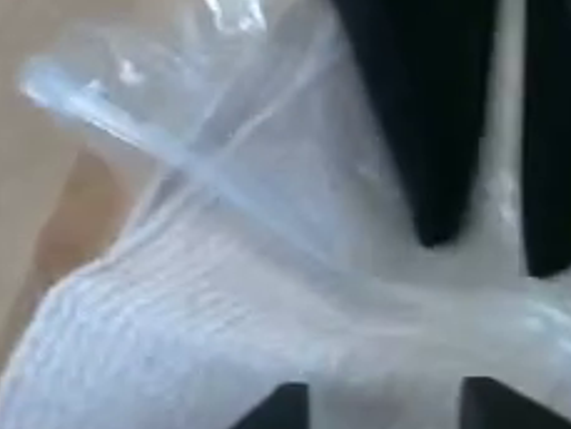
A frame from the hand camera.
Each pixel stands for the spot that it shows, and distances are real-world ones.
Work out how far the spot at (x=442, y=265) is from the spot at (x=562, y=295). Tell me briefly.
Close to 38 millimeters.

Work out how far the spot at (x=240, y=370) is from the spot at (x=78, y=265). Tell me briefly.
Close to 42 millimeters.

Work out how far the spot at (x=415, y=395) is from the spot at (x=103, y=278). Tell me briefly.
Close to 72 millimeters.

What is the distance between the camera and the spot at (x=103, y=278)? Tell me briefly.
173 millimeters or so.

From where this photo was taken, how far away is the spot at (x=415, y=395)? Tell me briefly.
About 175 millimeters from the camera.

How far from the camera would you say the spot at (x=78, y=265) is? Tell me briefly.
174 millimeters.

